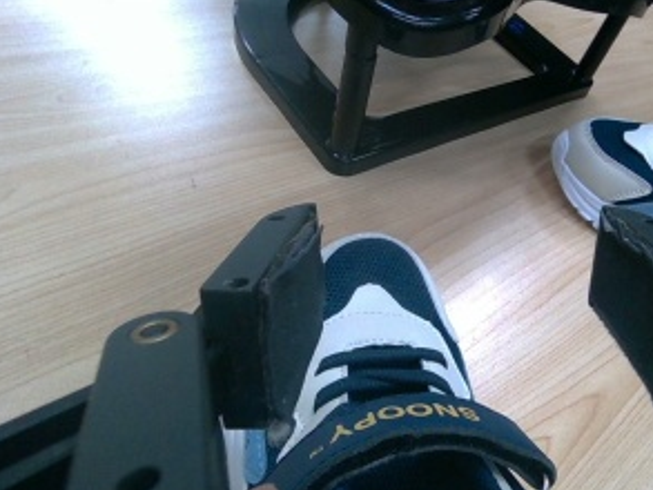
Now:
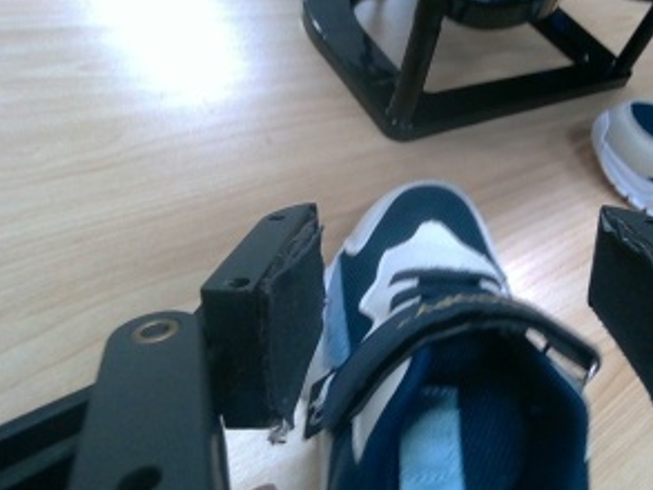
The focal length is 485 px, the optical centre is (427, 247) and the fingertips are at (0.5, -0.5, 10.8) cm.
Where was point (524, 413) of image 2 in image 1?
out of view
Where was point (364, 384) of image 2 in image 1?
out of view
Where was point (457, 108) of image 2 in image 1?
[406, 133]
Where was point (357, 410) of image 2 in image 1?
out of view
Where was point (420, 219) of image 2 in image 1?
[356, 282]
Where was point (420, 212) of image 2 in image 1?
[357, 272]
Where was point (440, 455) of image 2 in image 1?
out of view
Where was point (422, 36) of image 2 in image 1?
[356, 65]
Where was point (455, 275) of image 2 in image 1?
[394, 352]
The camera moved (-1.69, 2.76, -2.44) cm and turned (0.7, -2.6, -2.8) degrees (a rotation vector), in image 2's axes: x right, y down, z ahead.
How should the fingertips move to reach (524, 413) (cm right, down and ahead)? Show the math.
In image 1: out of view, so can't triangulate
Estimated depth ≈ 15.5 cm
Right of the camera = (x − centre x) × depth ÷ focal length = (524 − 427) × 15.5 ÷ 485 = 3.1 cm
Down from the camera = (y − centre y) × depth ÷ focal length = (413 − 247) × 15.5 ÷ 485 = 5.3 cm
From the fingertips = (right, down, depth) − fingertips = (3.1, 5.3, 15.5) − (0.5, -0.5, 10.8) = (2.6, 5.8, 4.7) cm
Between the fingers? no
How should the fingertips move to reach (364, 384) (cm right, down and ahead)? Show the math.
In image 1: out of view, so can't triangulate
Estimated depth ≈ 13.4 cm
Right of the camera = (x − centre x) × depth ÷ focal length = (364 − 427) × 13.4 ÷ 485 = -1.7 cm
Down from the camera = (y − centre y) × depth ÷ focal length = (384 − 247) × 13.4 ÷ 485 = 3.8 cm
From the fingertips = (right, down, depth) − fingertips = (-1.7, 3.8, 13.4) − (0.5, -0.5, 10.8) = (-2.2, 4.3, 2.6) cm
Between the fingers? no
